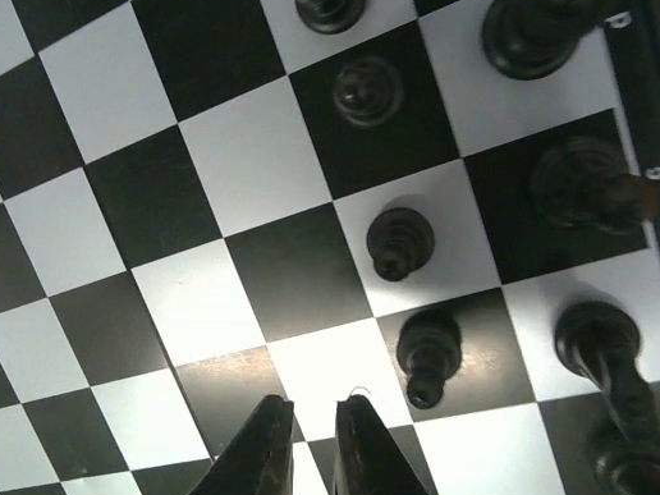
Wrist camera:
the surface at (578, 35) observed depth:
7 centimeters
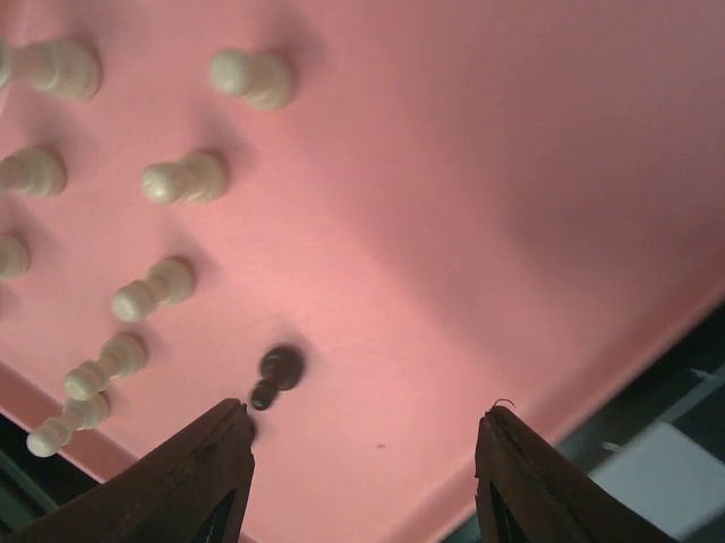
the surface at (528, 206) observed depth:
13 centimeters
